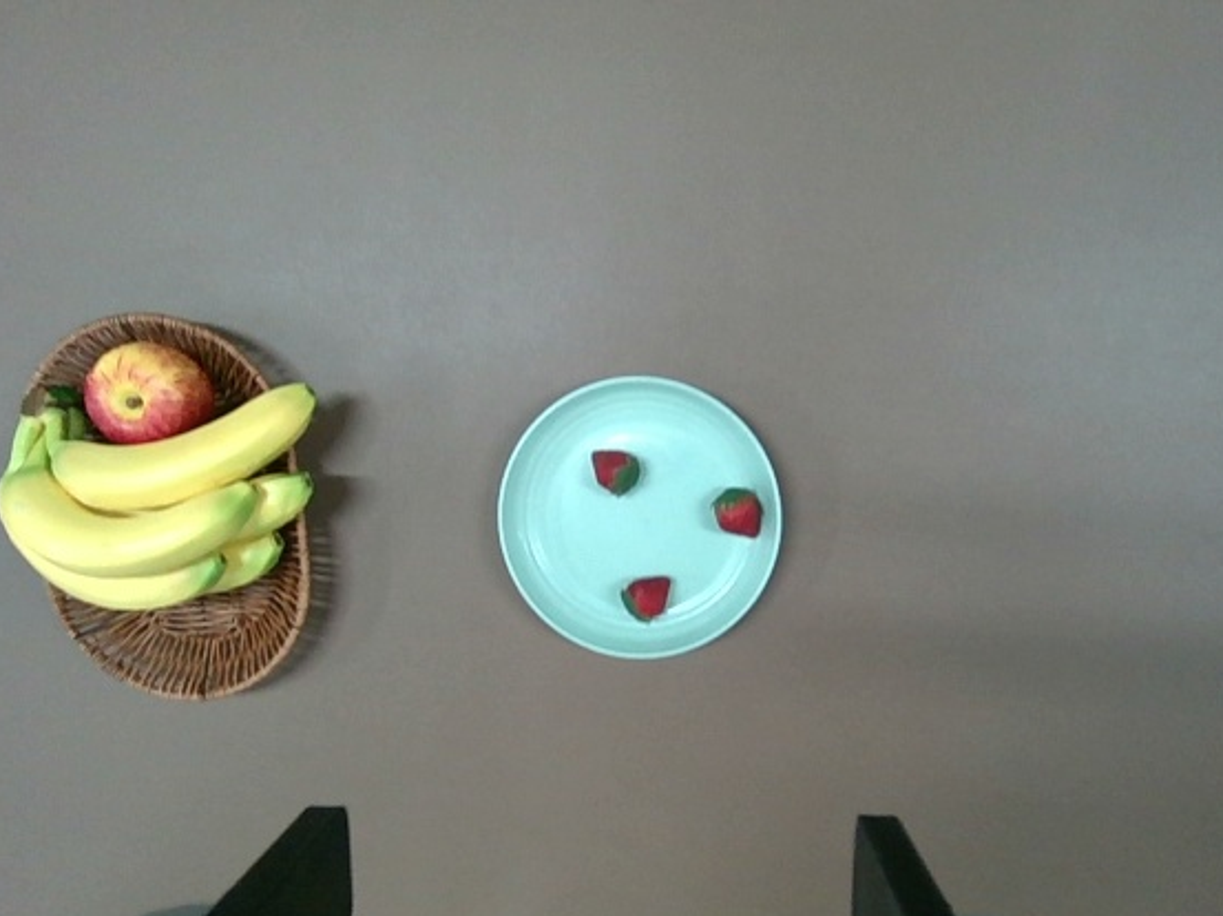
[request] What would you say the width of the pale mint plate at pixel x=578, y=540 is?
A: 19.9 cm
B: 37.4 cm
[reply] A
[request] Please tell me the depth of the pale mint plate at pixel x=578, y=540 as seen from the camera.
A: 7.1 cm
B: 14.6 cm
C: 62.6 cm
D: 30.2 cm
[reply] C
